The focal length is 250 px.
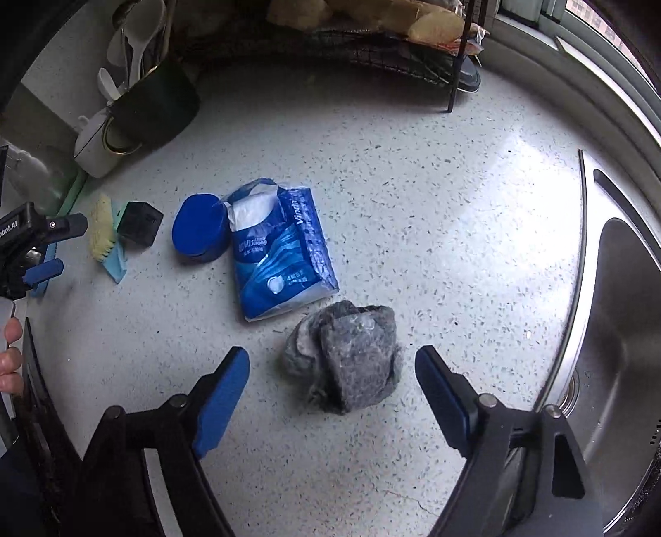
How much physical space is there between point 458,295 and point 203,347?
0.164 metres

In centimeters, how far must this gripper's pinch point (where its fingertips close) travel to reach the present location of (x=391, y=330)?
3.3

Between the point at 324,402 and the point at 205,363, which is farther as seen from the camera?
the point at 205,363

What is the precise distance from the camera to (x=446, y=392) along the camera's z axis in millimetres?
75

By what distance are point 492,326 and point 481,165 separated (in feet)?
0.394

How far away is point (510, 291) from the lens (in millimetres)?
132

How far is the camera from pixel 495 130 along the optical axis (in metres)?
0.160

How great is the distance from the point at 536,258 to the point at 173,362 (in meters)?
0.268

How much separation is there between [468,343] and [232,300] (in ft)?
0.481

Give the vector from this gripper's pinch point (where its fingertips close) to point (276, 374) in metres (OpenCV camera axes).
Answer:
(-0.034, 0.018, 0.008)

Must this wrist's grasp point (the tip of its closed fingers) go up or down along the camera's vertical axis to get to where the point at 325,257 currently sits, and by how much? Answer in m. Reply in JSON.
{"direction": "up", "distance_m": 0.049}

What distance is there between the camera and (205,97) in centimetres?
21.5

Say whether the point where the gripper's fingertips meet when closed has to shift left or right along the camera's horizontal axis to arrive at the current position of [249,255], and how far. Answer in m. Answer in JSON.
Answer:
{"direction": "left", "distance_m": 0.046}

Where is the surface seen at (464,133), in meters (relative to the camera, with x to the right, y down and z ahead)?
(0.109, -0.122, 0.161)

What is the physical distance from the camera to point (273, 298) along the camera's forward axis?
125mm

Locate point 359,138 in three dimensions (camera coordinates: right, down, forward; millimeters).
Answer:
(20, -109, 169)

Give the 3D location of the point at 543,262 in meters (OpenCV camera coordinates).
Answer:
(0.149, -0.013, 0.132)

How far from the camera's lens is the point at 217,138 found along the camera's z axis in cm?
19.1

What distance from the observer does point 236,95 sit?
0.206m

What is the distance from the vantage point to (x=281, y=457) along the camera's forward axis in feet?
0.410

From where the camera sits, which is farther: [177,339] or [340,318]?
[177,339]

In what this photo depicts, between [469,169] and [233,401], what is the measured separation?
203 mm

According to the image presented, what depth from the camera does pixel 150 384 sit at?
14.5 centimetres

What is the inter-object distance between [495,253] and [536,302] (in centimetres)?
4.6

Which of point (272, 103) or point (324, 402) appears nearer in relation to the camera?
point (324, 402)
